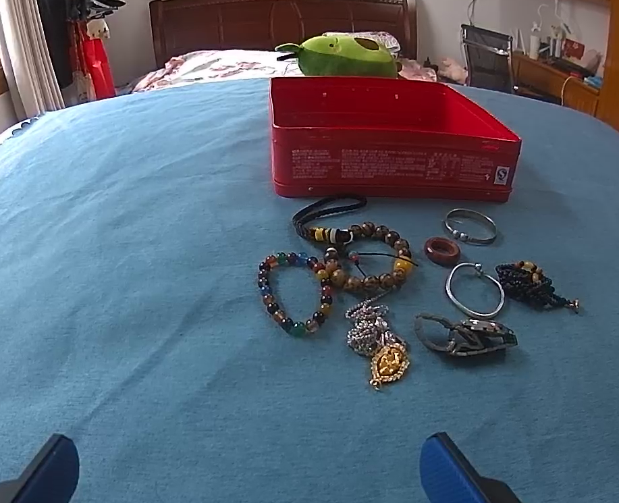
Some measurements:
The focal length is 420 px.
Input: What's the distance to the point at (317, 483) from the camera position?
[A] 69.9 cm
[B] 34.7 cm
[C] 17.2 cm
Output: [C] 17.2 cm
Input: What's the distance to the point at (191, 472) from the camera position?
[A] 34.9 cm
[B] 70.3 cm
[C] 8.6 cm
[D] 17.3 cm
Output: [D] 17.3 cm
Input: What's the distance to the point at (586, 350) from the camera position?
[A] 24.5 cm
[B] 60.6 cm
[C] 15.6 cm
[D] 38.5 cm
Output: [A] 24.5 cm
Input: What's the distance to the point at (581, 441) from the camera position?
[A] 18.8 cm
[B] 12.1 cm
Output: [A] 18.8 cm
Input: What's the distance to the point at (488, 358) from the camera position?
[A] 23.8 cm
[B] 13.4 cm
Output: [A] 23.8 cm
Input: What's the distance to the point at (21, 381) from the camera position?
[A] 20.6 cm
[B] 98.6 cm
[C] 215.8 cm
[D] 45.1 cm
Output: [A] 20.6 cm
